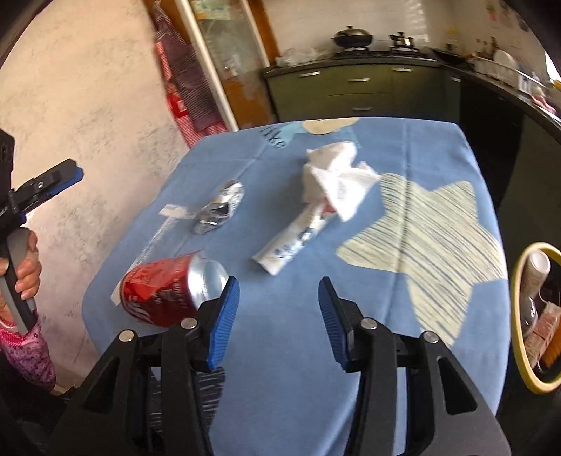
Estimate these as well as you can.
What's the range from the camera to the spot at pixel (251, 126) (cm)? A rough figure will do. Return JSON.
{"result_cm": 120}
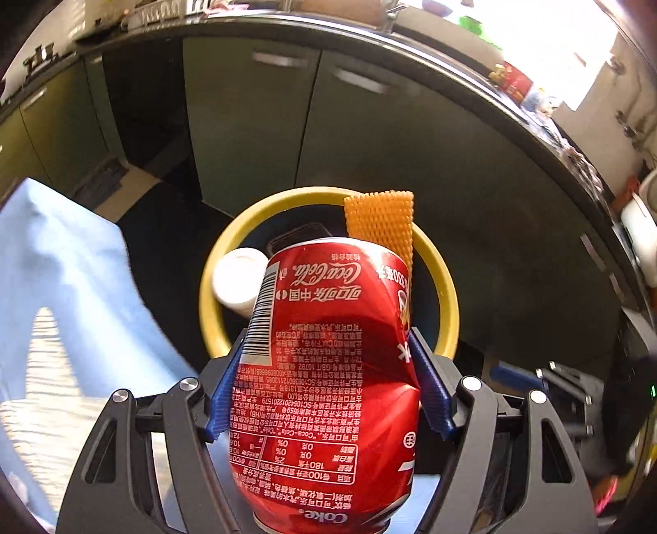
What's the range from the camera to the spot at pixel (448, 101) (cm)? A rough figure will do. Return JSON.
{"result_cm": 31}
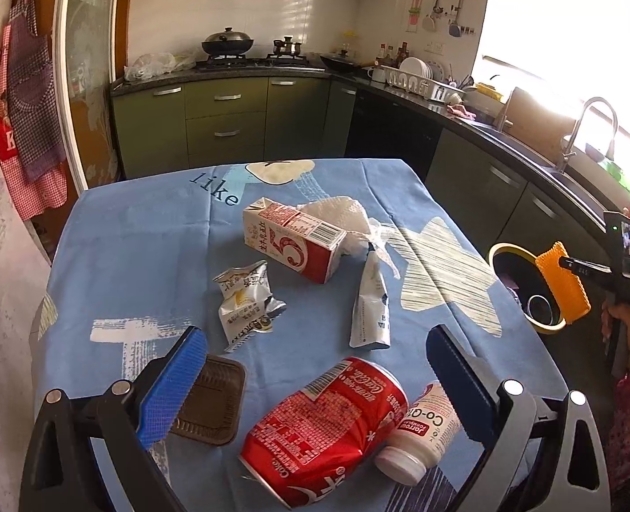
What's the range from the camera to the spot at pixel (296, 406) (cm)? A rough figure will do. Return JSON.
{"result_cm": 16}
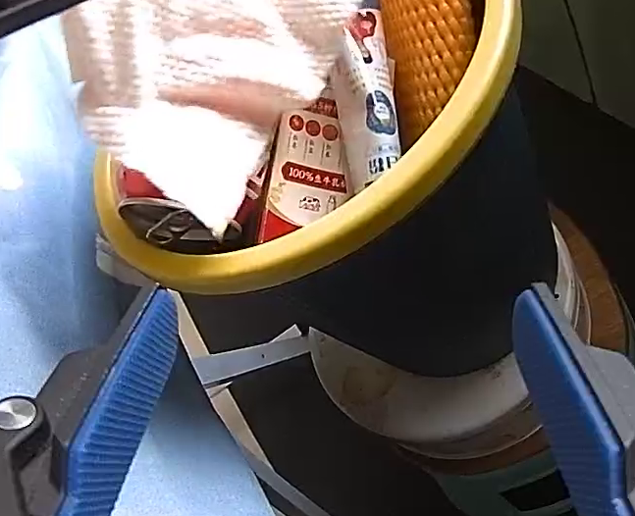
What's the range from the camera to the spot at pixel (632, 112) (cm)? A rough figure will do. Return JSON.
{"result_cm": 73}
